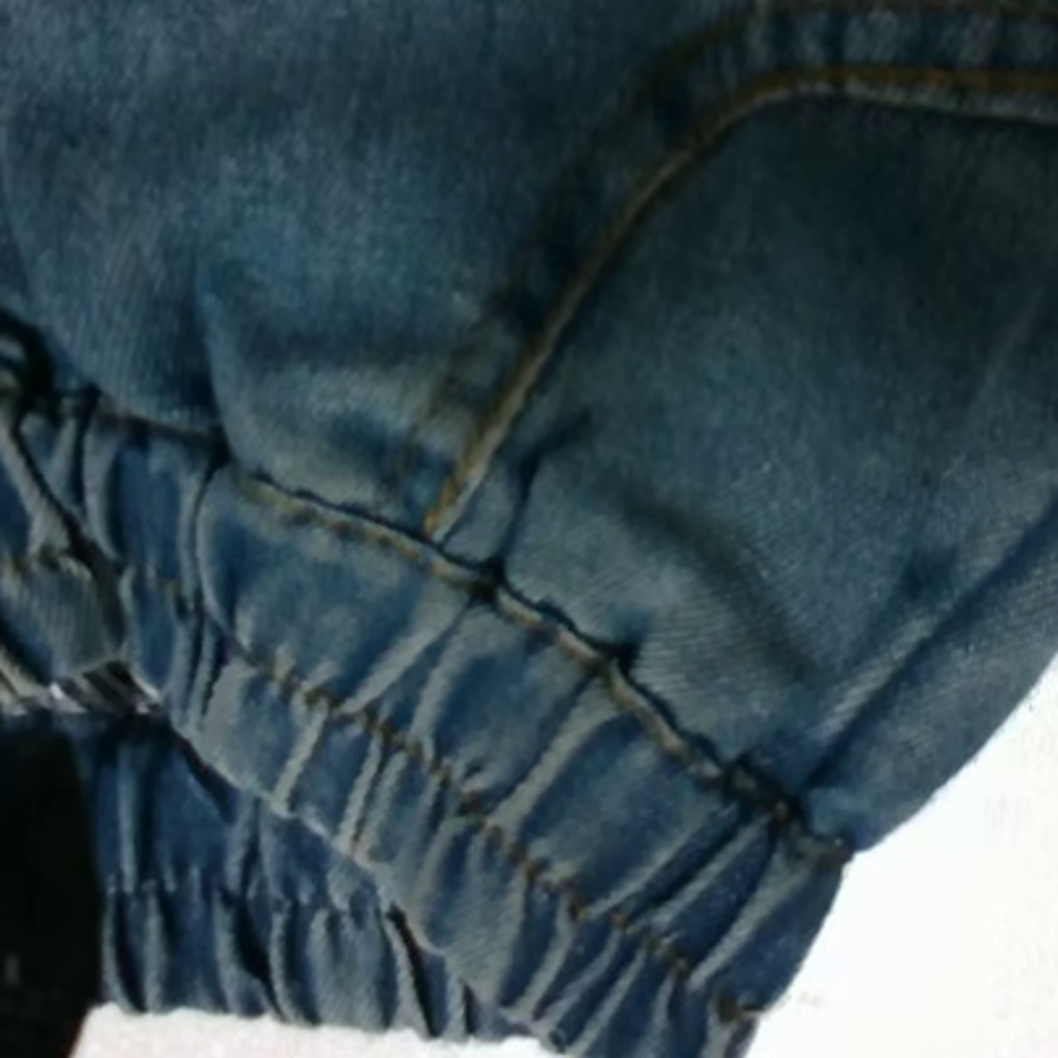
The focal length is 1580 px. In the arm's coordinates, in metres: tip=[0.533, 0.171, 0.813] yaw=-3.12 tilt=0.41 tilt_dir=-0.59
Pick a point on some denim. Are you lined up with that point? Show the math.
Denim: at (517, 336)
Where the gripper would land: (864, 611)
Error right in the image ≈ -0.041 m
Error up in the image ≈ 0.030 m
Image right, in the arm's axes = (cos(yaw), sin(yaw)) = (cos(-3.12), sin(-3.12)) = (-1.000, -0.022)
Image up, in the arm's axes = (-sin(yaw), cos(yaw)) = (0.022, -1.000)
Move = error right × image right + error up × image up = -0.041 × (-1.000, -0.022) + 0.030 × (0.022, -1.000) = (0.042, -0.029) m
New position = tip + move = (0.533, 0.171) + (0.042, -0.029) = (0.575, 0.142) m
Distance to move = √(0.042² + (-0.029)²) = 0.051 m
Lined up (within 0.02 m)? 0.051 ≥ 0.02, so no
